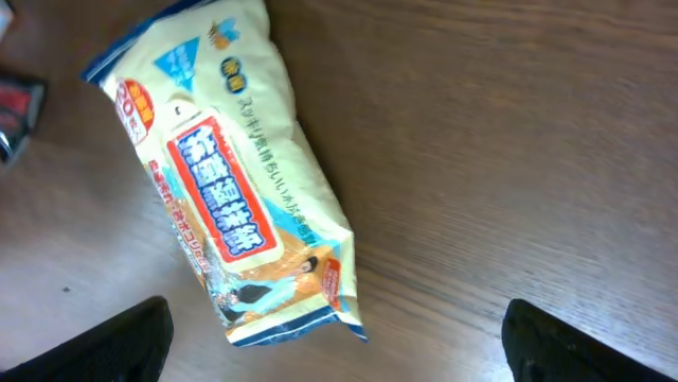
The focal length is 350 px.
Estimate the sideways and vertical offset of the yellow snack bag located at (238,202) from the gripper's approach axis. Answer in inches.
Shift 2.3 in to the left and 0.8 in down.
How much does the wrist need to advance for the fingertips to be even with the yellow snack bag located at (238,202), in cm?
Still 11.1 cm.
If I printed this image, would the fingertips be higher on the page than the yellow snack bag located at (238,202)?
No.
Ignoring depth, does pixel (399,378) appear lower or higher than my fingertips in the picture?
Pixel (399,378) is lower in the picture.
